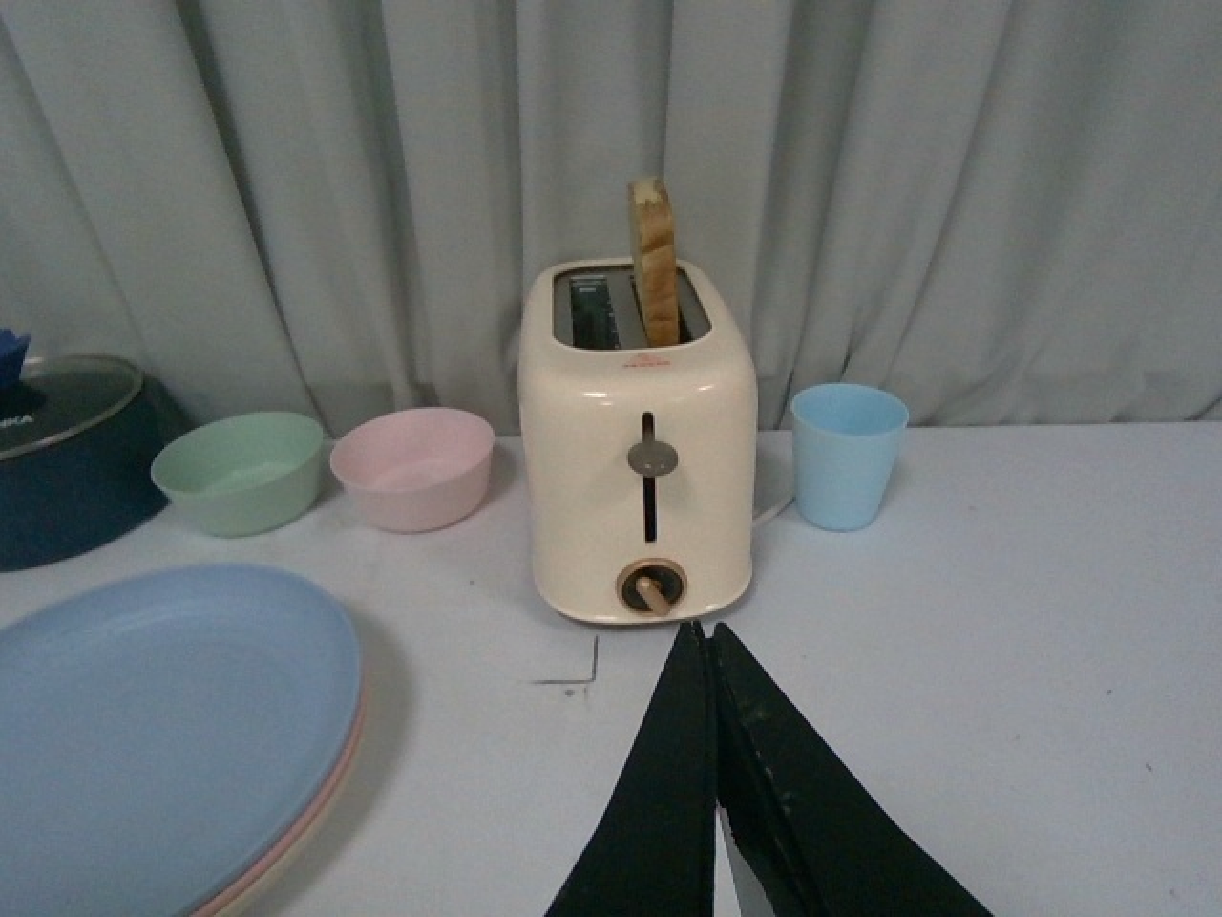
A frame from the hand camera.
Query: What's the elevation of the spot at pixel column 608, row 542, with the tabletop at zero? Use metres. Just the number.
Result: 0.076
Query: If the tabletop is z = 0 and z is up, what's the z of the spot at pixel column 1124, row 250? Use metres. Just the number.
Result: 0.161
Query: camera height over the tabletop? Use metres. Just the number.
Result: 0.323
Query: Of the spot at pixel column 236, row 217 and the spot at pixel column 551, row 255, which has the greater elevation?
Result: spot at pixel column 236, row 217
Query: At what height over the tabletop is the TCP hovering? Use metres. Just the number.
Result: 0.251
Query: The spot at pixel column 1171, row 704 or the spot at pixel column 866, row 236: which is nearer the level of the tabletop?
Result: spot at pixel column 1171, row 704
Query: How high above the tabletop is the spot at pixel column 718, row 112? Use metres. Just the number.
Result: 0.264
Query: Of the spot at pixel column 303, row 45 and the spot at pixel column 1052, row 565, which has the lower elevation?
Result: spot at pixel column 1052, row 565
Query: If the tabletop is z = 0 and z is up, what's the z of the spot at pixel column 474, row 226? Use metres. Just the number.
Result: 0.192
